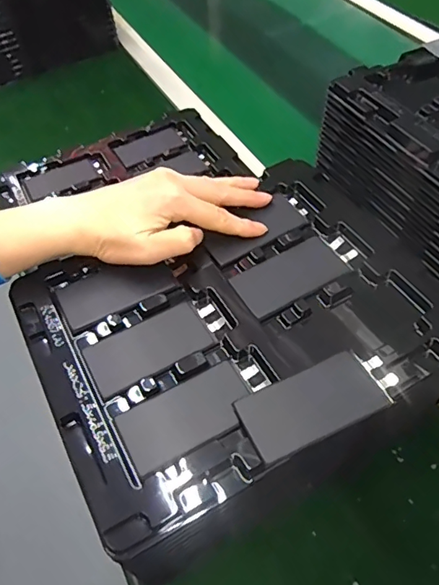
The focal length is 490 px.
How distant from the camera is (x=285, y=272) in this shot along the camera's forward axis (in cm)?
37.1

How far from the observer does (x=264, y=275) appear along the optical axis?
0.370 metres

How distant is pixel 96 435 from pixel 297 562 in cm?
19.7

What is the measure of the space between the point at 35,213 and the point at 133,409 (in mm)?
167

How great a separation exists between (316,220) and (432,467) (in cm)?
22.6

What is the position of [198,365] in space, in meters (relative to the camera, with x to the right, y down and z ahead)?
(-0.014, 0.049, 0.327)

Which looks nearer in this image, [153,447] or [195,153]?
[153,447]

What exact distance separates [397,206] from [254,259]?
0.136 m

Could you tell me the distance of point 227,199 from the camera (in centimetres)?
39.2

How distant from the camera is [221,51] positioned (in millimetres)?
1200

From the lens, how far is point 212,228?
0.376 meters

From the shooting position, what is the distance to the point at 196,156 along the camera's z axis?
607mm

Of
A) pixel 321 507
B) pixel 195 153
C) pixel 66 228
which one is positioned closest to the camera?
pixel 66 228

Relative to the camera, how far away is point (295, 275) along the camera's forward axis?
1.207 feet

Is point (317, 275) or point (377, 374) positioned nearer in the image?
point (377, 374)

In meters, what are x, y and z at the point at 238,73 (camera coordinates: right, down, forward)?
(0.048, -0.545, 1.218)

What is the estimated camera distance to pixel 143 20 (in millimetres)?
1166

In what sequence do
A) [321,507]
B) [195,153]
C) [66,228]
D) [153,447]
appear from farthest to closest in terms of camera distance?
1. [195,153]
2. [321,507]
3. [66,228]
4. [153,447]

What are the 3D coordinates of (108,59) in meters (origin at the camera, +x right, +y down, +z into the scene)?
(-0.189, -0.395, 0.823)

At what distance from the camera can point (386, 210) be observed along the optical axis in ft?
1.404

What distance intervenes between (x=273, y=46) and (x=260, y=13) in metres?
0.065

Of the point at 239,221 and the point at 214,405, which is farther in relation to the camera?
the point at 239,221

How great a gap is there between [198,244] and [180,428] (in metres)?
0.142
